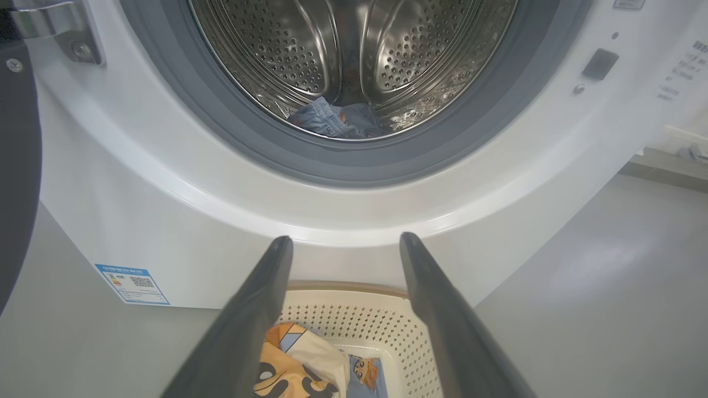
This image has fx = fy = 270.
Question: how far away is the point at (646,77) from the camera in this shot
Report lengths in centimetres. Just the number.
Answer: 20.8

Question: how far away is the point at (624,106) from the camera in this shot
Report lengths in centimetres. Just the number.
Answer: 22.6

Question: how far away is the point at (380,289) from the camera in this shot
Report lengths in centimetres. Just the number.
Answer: 39.6

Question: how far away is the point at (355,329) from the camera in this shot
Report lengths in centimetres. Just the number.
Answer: 45.1

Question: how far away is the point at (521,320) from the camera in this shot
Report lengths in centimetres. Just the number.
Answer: 57.7

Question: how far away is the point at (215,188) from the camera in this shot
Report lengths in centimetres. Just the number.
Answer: 28.2

